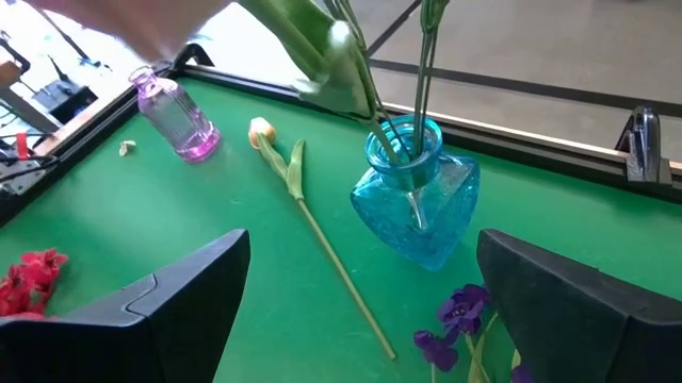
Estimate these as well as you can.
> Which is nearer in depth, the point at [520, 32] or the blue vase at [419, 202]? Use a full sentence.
In this photo, of the point at [520, 32] and the blue vase at [419, 202], the one closer to the camera is the blue vase at [419, 202].
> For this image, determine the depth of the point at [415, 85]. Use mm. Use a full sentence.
The distance between the lens and the point at [415, 85] is 1770 mm.
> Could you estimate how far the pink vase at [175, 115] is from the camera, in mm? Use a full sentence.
The distance from the camera to the pink vase at [175, 115] comes out to 429 mm.
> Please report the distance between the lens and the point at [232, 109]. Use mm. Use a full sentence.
The point at [232, 109] sits 534 mm from the camera.
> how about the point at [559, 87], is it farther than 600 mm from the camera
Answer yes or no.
Yes.
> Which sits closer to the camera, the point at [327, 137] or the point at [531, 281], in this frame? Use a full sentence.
Looking at the point at [327, 137] and the point at [531, 281], what sits nearer the lens is the point at [531, 281].
